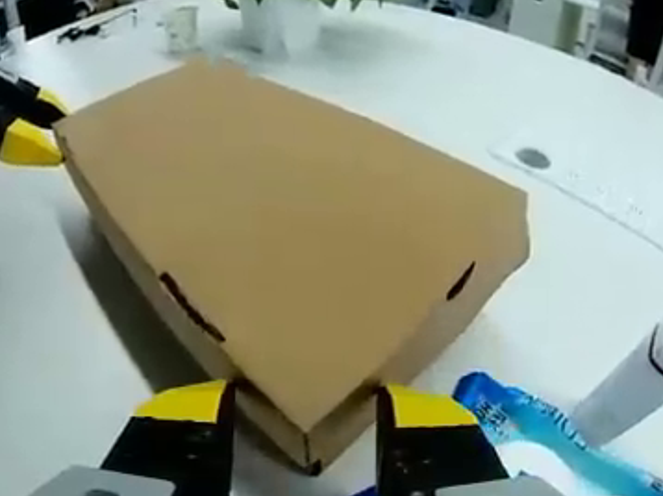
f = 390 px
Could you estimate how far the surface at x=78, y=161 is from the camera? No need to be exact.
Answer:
approx. 191 millimetres
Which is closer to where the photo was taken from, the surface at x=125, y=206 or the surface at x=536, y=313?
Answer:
the surface at x=125, y=206
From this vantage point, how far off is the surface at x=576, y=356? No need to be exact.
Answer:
approx. 211 millimetres
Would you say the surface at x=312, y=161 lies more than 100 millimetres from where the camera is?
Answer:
yes
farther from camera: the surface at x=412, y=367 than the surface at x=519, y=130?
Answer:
no
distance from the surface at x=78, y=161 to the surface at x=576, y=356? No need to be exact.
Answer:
approx. 330 millimetres
